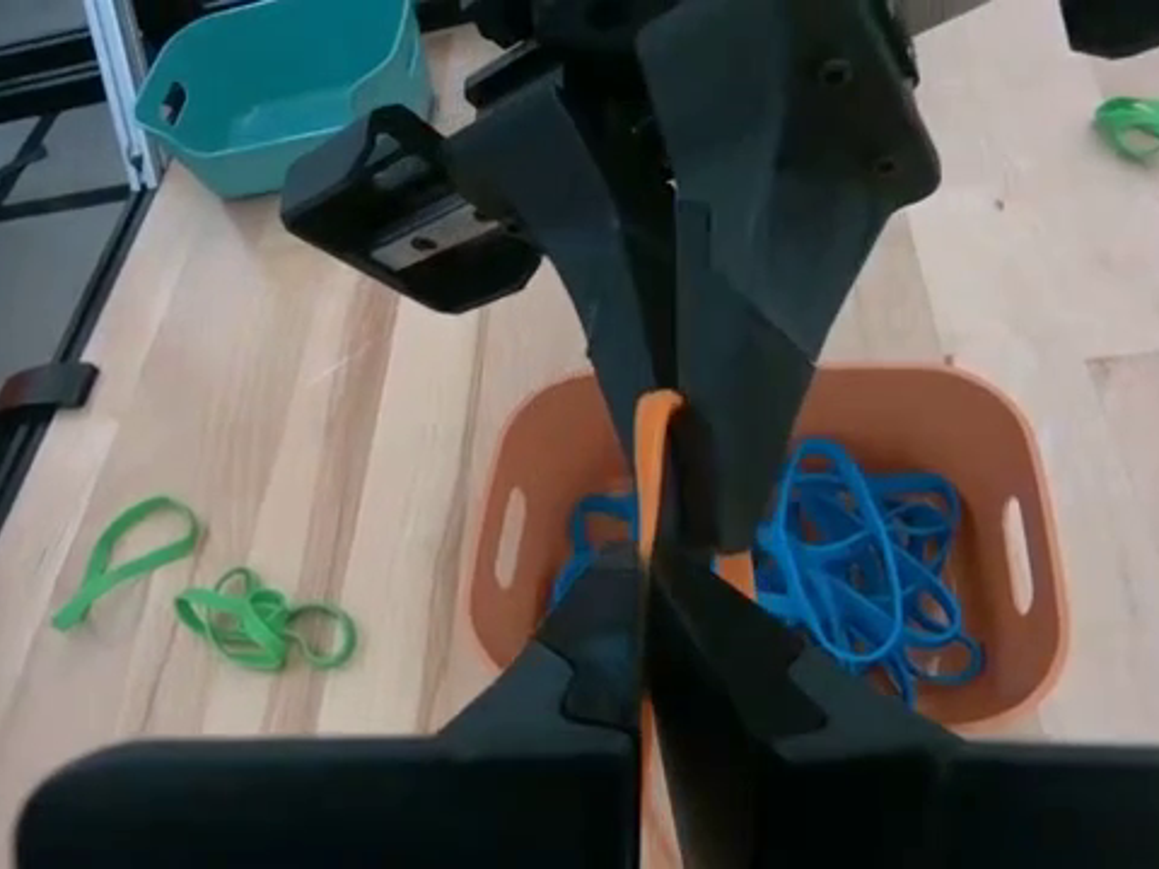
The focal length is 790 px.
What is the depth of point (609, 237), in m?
0.127
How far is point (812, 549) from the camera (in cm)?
22.7
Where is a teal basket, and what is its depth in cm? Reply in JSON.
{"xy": [276, 68], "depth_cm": 47.2}
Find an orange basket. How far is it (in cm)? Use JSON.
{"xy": [916, 418], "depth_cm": 24.3}
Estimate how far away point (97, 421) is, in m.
0.383
